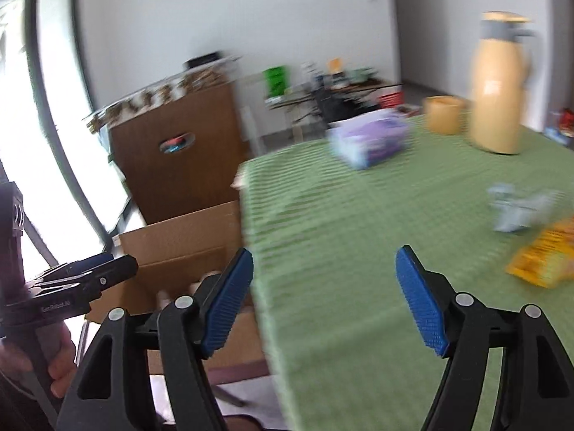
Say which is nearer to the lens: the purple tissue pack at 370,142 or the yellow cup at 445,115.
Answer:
The purple tissue pack
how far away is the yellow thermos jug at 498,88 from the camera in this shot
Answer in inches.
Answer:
16.0 in
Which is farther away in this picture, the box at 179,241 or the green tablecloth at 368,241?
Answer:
The box
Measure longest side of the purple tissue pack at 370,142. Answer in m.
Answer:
0.163 m
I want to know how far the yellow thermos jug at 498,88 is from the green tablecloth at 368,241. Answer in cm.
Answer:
41.1 cm
